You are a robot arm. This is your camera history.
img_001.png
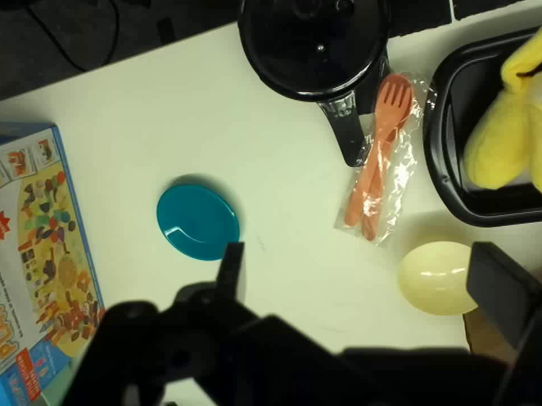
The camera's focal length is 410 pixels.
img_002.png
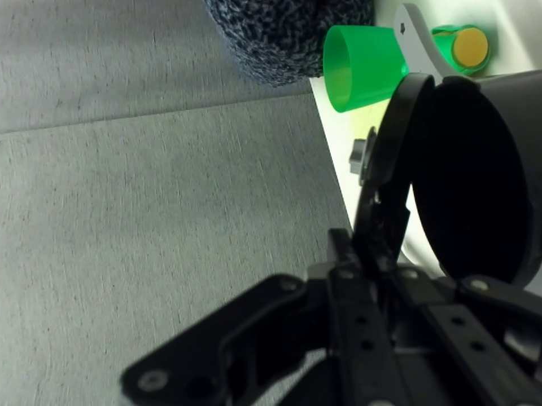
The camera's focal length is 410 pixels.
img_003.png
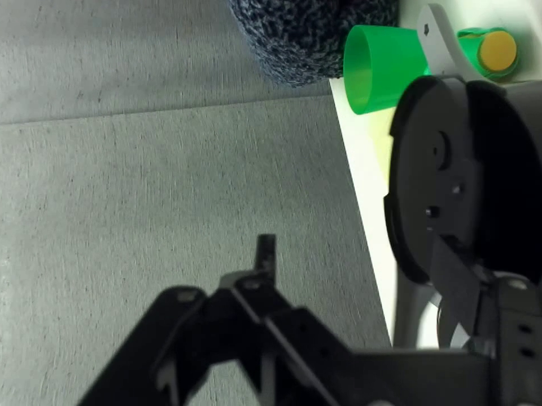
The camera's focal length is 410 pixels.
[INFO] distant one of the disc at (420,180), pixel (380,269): pixel (380,269)
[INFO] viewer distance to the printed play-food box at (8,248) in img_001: 0.415 m
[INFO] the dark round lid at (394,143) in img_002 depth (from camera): 0.151 m
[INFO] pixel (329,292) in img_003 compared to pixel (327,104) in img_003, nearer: pixel (329,292) in img_003
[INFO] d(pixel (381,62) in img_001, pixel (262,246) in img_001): 0.226 m
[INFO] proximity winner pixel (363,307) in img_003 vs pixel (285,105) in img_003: pixel (363,307) in img_003
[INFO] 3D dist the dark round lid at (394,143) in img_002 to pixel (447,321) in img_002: 0.073 m
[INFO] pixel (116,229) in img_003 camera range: 0.924 m
